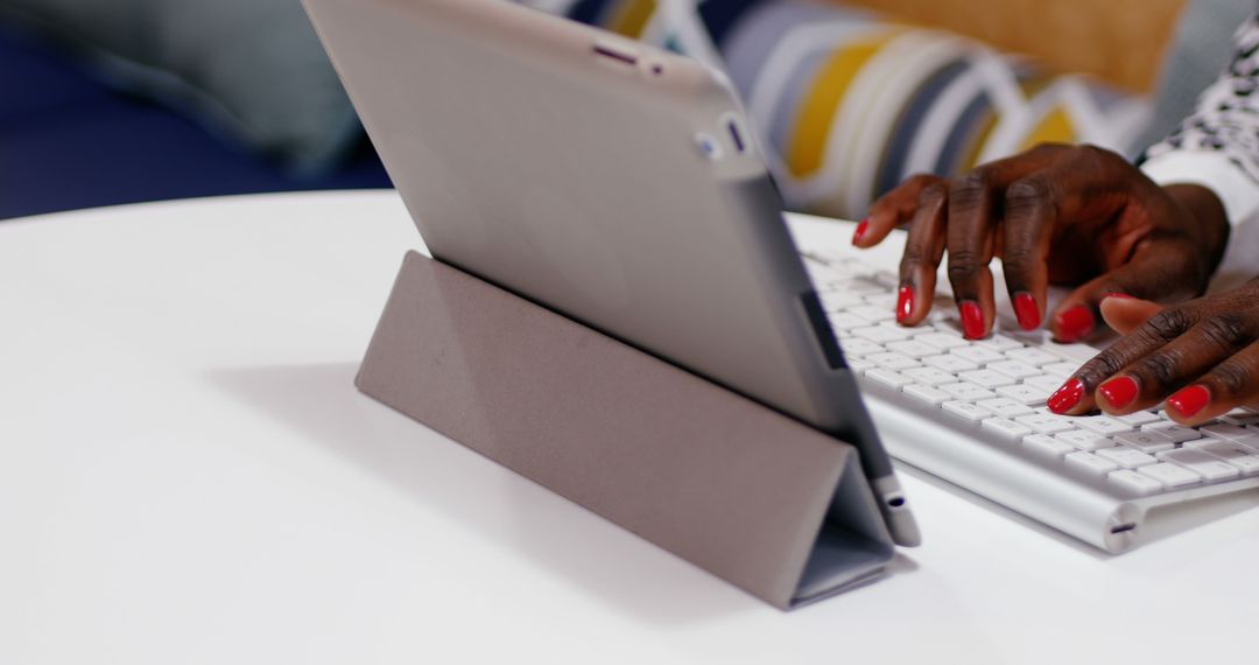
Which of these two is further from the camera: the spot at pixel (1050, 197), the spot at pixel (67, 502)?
The spot at pixel (1050, 197)
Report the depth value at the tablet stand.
0.72 m
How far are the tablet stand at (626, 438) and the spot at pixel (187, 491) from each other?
0.16 m
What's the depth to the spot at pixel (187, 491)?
0.74 m
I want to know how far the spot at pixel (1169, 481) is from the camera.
0.73 m
